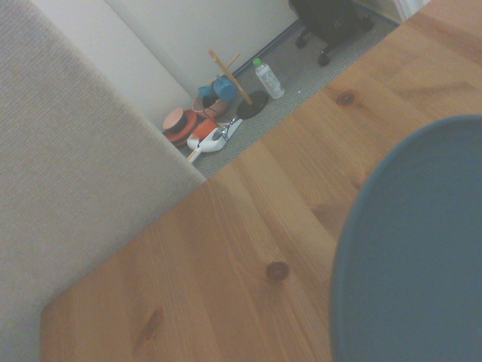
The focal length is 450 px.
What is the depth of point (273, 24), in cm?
257.4
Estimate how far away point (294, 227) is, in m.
0.453
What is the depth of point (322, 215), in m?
0.443
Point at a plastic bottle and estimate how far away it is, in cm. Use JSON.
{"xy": [269, 80], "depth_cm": 216.8}
